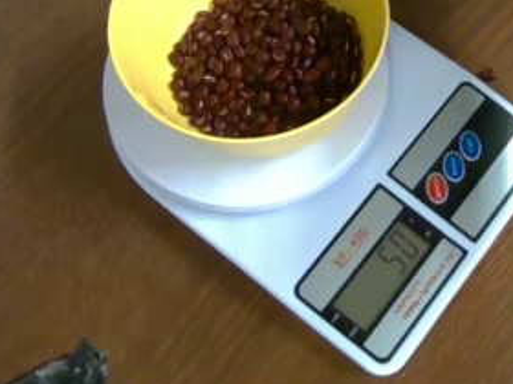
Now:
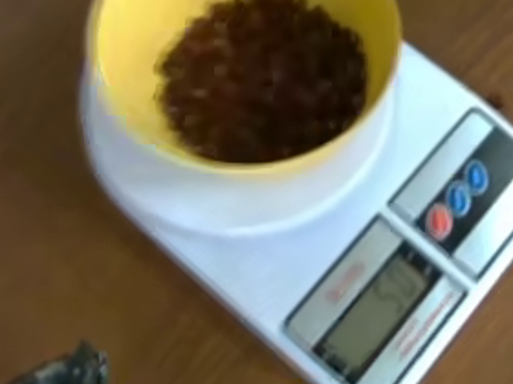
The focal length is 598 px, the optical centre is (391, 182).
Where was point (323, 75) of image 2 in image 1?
[321, 56]
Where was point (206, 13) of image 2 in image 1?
[211, 7]
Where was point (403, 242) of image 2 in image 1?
[404, 208]
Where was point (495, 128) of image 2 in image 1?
[486, 100]
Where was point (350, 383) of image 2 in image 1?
[360, 341]
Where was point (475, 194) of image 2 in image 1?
[469, 162]
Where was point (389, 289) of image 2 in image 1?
[392, 253]
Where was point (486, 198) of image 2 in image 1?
[480, 165]
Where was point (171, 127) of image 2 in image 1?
[184, 111]
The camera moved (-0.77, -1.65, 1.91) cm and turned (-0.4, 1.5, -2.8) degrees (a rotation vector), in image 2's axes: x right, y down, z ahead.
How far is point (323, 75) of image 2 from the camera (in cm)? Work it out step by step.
Match in image 1: (321, 56)
Lens distortion: small
Without the rotation = (321, 56) rotated by (0.4, -1.5, 2.8) degrees = (311, 48)
Parallax in y = 48 - 75 = -27 px
Pixels from centre = 48 - 182 = -134 px
Depth = (focal length * move down - pixels from centre * move ahead) / parallax = (598 * (-1.65) - (-134) * 1.91) / (-27) = (-986.7 - (-255.94)) / (-27) = -730.76 / (-27) = 27.1 cm
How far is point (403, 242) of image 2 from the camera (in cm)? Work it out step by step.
Match in image 1: (404, 208)
Lens distortion: small
Without the rotation = (404, 208) rotated by (0.4, -1.5, 2.8) degrees = (387, 204)
Parallax in y = 204 - 242 = -38 px
Pixels from centre = 204 - 182 = 22 px
Depth = (focal length * move down - pixels from centre * move ahead) / parallax = (598 * (-1.65) - 22 * 1.91) / (-38) = (-986.7 - 42.02) / (-38) = -1028.72 / (-38) = 27.1 cm
